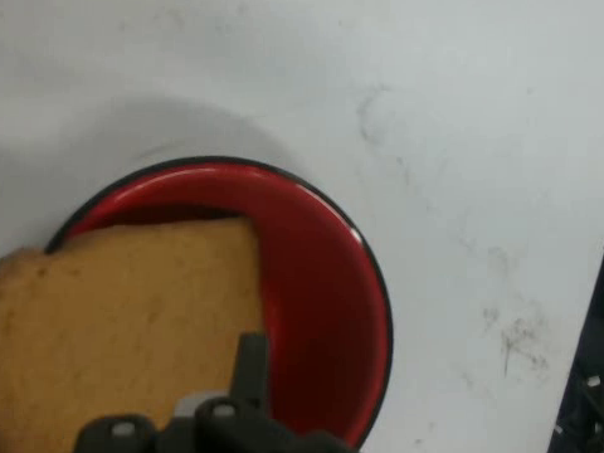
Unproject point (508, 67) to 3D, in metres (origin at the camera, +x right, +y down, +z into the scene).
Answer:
(0.108, -0.083, 0.396)

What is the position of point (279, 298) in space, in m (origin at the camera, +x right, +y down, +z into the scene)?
(-0.010, 0.035, 0.362)

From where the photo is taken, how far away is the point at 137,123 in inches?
14.01

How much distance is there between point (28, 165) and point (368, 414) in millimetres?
187

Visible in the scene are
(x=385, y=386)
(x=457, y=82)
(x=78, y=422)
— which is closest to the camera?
(x=78, y=422)

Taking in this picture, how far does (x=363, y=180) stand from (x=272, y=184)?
3.08 inches

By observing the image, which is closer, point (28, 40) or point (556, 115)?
point (28, 40)

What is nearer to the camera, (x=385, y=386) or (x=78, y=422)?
(x=78, y=422)

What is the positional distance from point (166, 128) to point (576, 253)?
0.222m

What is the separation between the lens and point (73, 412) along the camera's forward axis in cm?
27.2

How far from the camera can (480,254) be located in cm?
39.2

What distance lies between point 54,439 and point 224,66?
0.185 meters

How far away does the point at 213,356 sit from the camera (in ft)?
1.016

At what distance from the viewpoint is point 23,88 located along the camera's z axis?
345mm

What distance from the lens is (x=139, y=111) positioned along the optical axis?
35.6 cm

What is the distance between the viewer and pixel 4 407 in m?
0.263

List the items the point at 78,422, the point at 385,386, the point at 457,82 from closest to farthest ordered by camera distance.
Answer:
the point at 78,422 < the point at 385,386 < the point at 457,82

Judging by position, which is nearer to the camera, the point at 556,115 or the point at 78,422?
the point at 78,422

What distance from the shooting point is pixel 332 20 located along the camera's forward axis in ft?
1.234

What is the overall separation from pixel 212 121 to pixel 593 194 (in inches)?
8.08

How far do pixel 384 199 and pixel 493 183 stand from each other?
2.36 inches

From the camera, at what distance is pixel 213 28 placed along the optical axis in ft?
1.193

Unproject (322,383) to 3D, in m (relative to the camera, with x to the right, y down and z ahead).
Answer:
(0.009, 0.071, 0.348)
